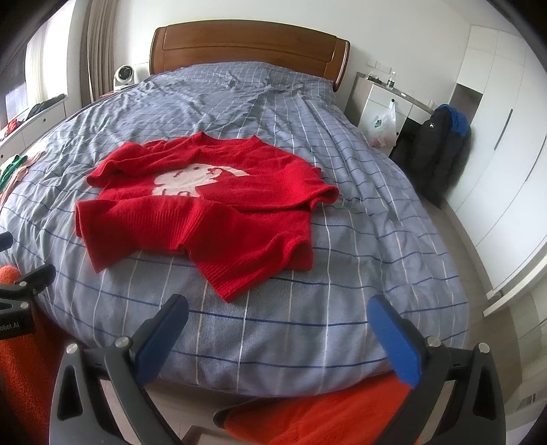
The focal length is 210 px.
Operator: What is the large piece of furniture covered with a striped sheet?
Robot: A bed
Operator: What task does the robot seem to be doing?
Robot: Folding a garment
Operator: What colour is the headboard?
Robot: The headboard is brown.
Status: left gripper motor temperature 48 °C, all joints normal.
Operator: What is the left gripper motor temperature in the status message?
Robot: 48 °C
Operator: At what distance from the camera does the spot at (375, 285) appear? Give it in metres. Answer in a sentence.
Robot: The spot at (375, 285) sits about 0.253 metres away.
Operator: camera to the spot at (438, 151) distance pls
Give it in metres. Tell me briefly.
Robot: About 1.228 metres.
